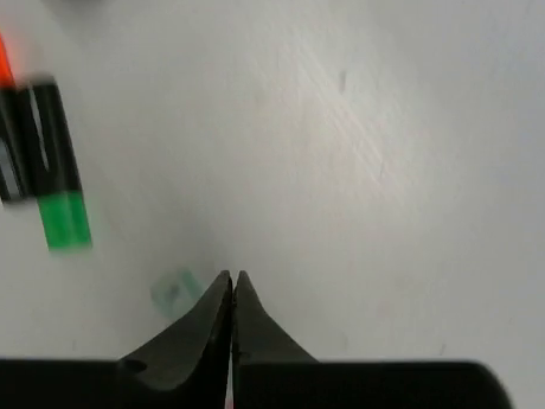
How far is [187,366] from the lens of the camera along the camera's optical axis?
7.5 centimetres

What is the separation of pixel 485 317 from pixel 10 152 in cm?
31.0

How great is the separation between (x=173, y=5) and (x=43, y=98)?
0.314 ft

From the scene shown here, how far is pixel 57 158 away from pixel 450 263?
9.77 inches

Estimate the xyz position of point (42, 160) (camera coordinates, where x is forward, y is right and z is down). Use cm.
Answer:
(27.3, -13.8, -2.6)

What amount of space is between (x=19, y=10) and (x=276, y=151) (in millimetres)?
179

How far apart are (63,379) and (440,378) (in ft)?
0.088

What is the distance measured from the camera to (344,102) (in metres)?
0.283

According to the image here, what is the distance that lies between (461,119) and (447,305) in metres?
0.114

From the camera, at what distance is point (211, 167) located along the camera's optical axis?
0.941 feet

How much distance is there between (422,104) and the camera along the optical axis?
28.3 cm

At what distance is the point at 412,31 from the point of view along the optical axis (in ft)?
0.918

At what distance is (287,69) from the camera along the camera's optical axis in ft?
0.926

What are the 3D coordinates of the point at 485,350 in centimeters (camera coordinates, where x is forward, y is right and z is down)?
(29.4, 13.5, 9.3)

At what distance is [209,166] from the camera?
287 millimetres

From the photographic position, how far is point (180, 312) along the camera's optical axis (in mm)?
288

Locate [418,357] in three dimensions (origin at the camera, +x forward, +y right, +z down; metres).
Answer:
(0.294, 0.093, 0.098)

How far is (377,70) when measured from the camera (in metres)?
0.282
